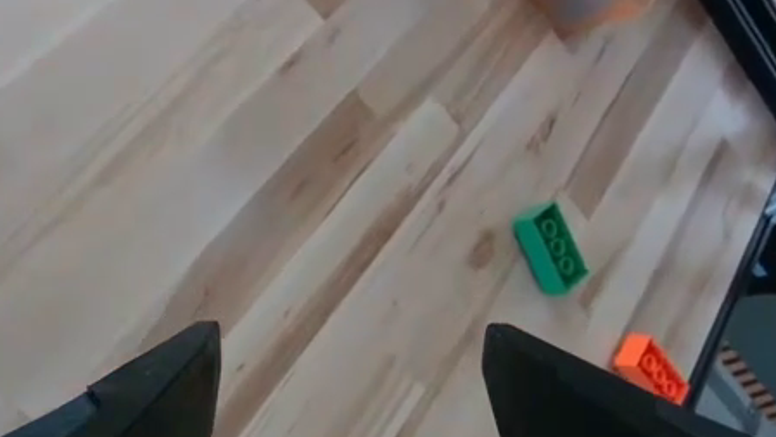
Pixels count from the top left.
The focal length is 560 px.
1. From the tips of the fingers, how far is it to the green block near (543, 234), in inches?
approximately 13.8 in
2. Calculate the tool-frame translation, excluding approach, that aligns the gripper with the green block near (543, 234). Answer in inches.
6.4 in to the right / 2.9 in down
